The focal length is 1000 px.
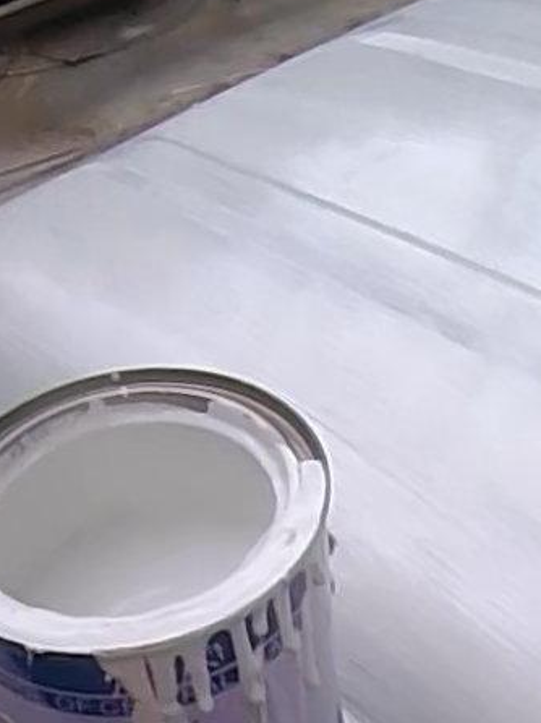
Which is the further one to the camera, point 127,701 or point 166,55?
point 166,55

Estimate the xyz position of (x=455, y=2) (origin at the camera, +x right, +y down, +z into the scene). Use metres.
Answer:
(0.144, -0.281, 0.799)

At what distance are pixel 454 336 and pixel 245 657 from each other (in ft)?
0.918

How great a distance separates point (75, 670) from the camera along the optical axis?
0.643 ft

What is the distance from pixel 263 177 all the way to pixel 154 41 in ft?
1.312

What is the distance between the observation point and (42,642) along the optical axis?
0.629 feet

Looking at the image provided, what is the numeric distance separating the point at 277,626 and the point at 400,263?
1.055 ft

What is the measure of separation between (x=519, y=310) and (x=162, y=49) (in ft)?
1.838

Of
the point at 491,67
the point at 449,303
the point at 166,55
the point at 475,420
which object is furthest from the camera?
the point at 166,55

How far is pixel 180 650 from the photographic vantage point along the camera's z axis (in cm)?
19.5

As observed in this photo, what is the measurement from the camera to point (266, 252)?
1.735ft

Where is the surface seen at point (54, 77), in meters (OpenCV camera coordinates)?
(-0.194, -0.255, 0.887)

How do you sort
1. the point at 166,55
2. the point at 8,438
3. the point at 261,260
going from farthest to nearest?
the point at 166,55, the point at 261,260, the point at 8,438

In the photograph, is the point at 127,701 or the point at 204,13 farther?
the point at 204,13

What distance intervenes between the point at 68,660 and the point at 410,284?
0.330 metres

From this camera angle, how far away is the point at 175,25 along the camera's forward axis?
0.960 meters

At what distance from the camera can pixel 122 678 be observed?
0.196 metres

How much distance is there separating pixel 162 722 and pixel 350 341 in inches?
11.20

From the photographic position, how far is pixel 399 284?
1.620 ft

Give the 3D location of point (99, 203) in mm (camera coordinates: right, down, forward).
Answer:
(-100, -93, 584)

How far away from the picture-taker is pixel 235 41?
905mm

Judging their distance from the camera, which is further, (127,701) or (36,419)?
(36,419)

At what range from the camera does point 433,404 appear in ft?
1.425
